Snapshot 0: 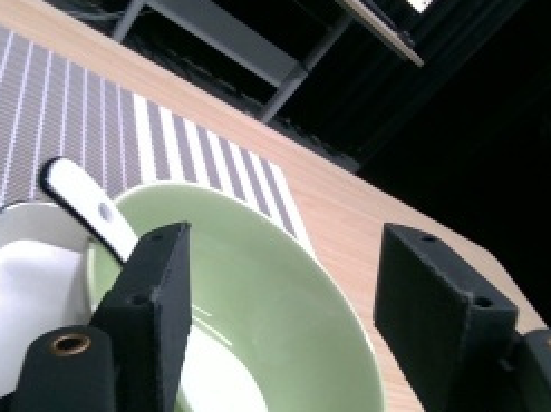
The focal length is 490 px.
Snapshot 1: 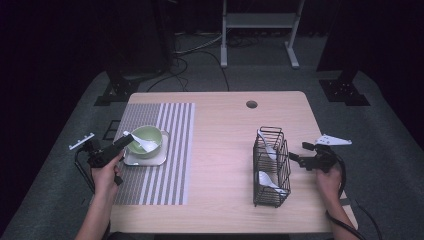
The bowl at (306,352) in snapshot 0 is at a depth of 210 mm.
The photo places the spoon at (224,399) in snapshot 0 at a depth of 184 mm.
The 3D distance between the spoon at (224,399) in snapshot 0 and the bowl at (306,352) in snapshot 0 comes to 44 mm.
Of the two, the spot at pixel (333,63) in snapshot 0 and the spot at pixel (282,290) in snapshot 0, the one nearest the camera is the spot at pixel (282,290) in snapshot 0.
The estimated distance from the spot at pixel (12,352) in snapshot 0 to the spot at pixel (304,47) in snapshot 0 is 2251 mm.
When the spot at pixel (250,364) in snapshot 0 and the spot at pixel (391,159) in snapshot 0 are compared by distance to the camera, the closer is the spot at pixel (250,364) in snapshot 0.
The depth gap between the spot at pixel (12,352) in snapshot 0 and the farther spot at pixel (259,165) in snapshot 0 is 263 mm.
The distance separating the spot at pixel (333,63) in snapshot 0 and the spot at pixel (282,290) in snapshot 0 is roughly 2435 mm.
